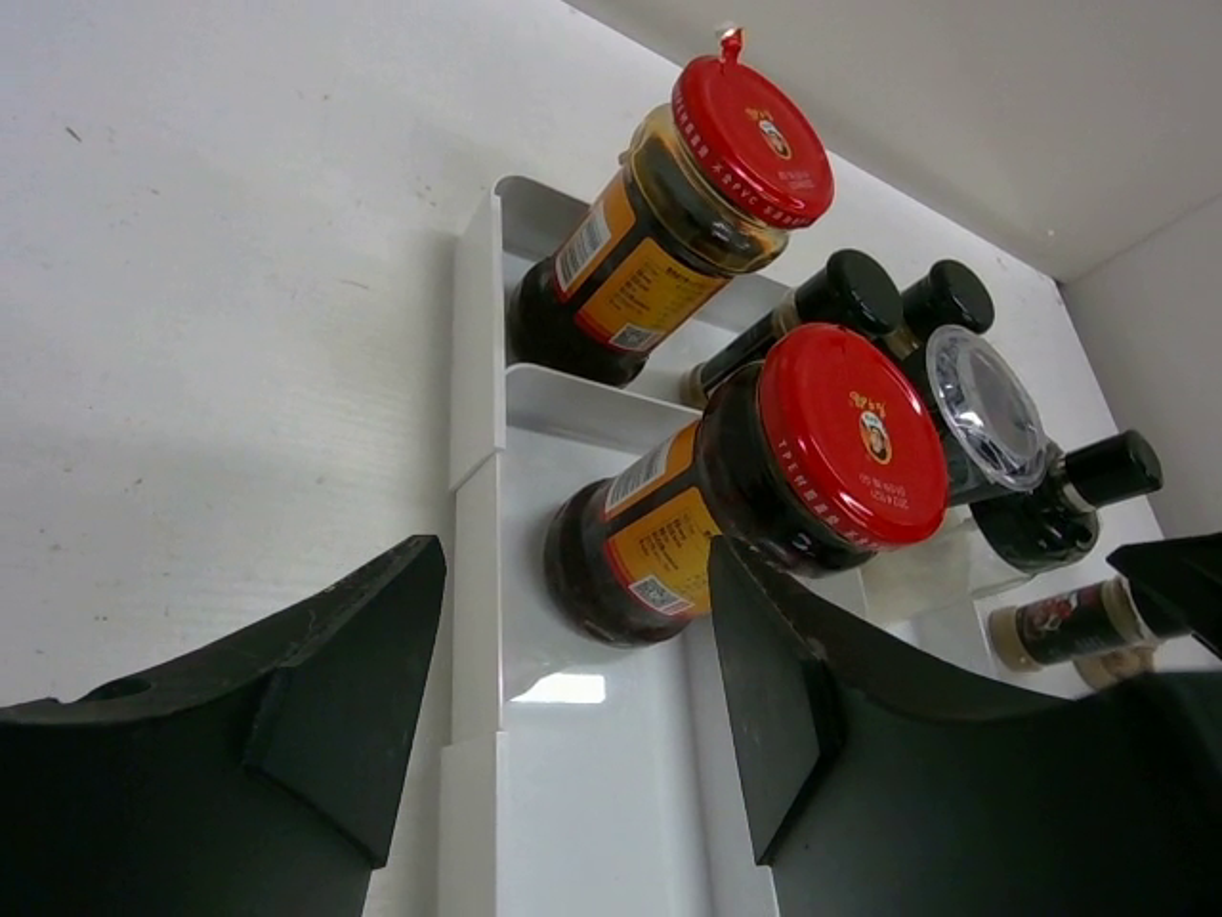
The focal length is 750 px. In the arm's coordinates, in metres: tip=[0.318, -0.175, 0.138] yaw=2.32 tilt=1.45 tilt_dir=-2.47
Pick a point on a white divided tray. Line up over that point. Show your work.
White divided tray: pixel (592, 801)
Going straight down, the gripper lands at: (374, 689)
Error right in the image ≈ 0.082 m
Error up in the image ≈ -0.028 m
Image right, in the arm's axes = (cos(yaw), sin(yaw)) = (cos(2.32), sin(2.32)) = (-0.681, 0.732)
Image up, in the arm's axes = (-sin(yaw), cos(yaw)) = (-0.732, -0.681)
Move = error right · image right + error up · image up = 0.082 · (-0.681, 0.732) + (-0.028) · (-0.732, -0.681) = (-0.035, 0.079) m
New position = tip + move = (0.318, -0.175) + (-0.035, 0.079) = (0.283, -0.096) m
Length of the move = √((-0.035)² + 0.079²) = 0.086 m
Lined up to begin with (within 0.02 m)? 0.086 ≥ 0.02, so no
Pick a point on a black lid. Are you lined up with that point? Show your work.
Black lid: pixel (850, 295)
Going straight down, the gripper lands at: (374, 689)
Error right in the image ≈ 0.131 m
Error up in the image ≈ 0.147 m
Image right, in the arm's axes = (cos(yaw), sin(yaw)) = (cos(2.32), sin(2.32)) = (-0.681, 0.732)
Image up, in the arm's axes = (-sin(yaw), cos(yaw)) = (-0.732, -0.681)
Move = error right · image right + error up · image up = 0.131 · (-0.681, 0.732) + 0.147 · (-0.732, -0.681) = (-0.197, -0.004) m
New position = tip + move = (0.318, -0.175) + (-0.197, -0.004) = (0.121, -0.179) m
Length of the move = √((-0.197)² + (-0.004)²) = 0.197 m
Lined up (within 0.02 m)? 0.197 ≥ 0.02, so no
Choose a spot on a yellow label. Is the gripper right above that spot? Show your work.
Yellow label: pixel (659, 553)
Going straight down, the gripper lands at: (374, 689)
Error right in the image ≈ 0.062 m
Error up in the image ≈ 0.035 m
Image right, in the arm's axes = (cos(yaw), sin(yaw)) = (cos(2.32), sin(2.32)) = (-0.681, 0.732)
Image up, in the arm's axes = (-sin(yaw), cos(yaw)) = (-0.732, -0.681)
Move = error right · image right + error up · image up = 0.062 · (-0.681, 0.732) + 0.035 · (-0.732, -0.681) = (-0.068, 0.022) m
New position = tip + move = (0.318, -0.175) + (-0.068, 0.022) = (0.250, -0.153) m
Length of the move = √((-0.068)² + 0.022²) = 0.071 m
Lined up (within 0.02 m)? 0.071 ≥ 0.02, so no
